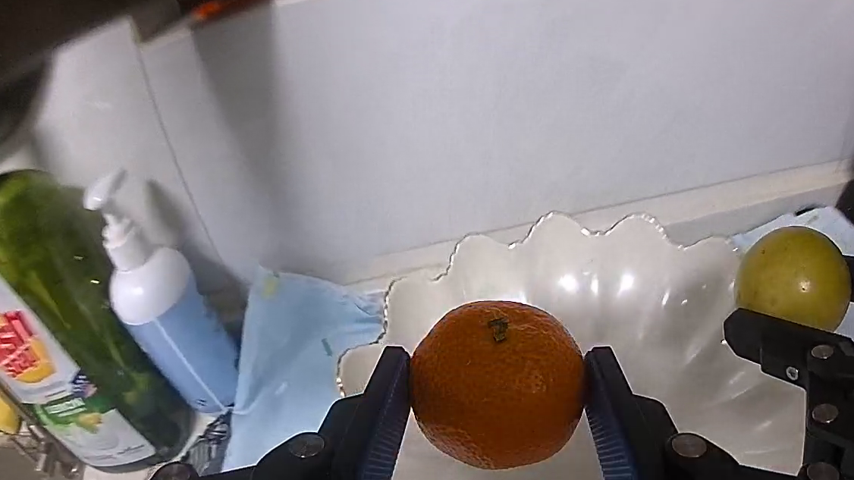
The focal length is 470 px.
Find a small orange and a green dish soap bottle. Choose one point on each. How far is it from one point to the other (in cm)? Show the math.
Small orange: pixel (495, 374), depth ≈ 10.0 cm
Green dish soap bottle: pixel (112, 395), depth ≈ 20.4 cm
Difference across the image ≈ 24.8 cm
Depth difference = 20.4 − 10.0 = 10.4 cm
Total distance = √(difference across the image² + depth difference²) = √(24.8² + 10.4²) = 26.9 cm
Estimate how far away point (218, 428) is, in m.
0.265
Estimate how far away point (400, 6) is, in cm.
23.1
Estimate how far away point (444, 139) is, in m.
0.287
